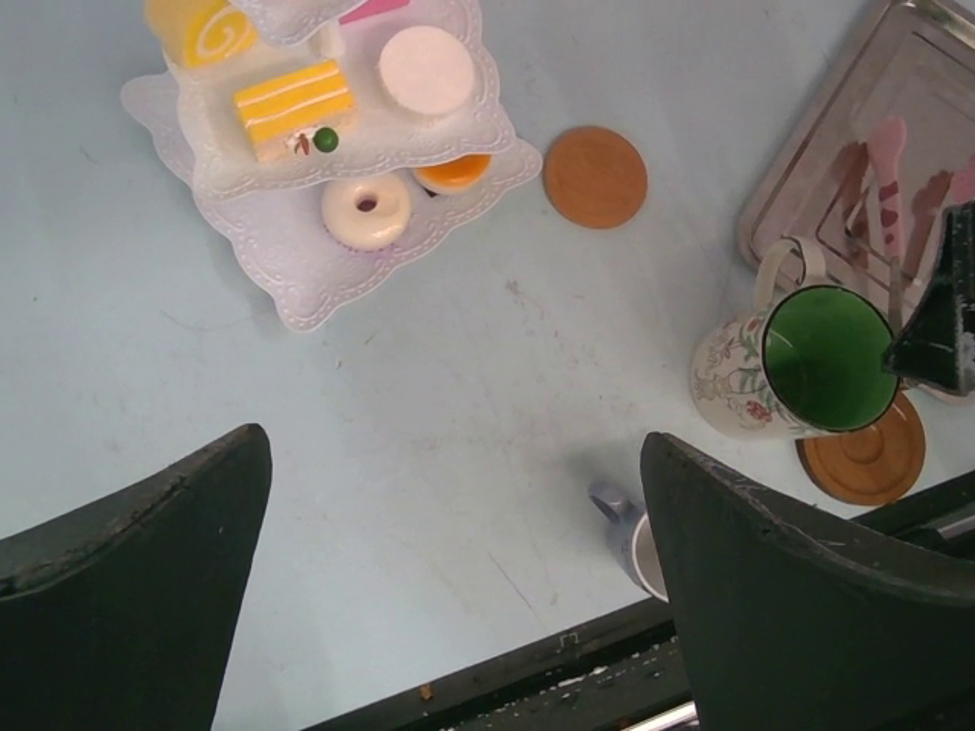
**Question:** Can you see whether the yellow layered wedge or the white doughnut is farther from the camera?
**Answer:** The white doughnut.

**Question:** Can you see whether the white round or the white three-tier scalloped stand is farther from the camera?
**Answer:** The white three-tier scalloped stand.

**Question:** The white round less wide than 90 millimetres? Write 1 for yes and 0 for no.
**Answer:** 1

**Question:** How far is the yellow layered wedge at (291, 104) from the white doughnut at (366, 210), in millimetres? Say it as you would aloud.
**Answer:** One hundred forty-four millimetres.

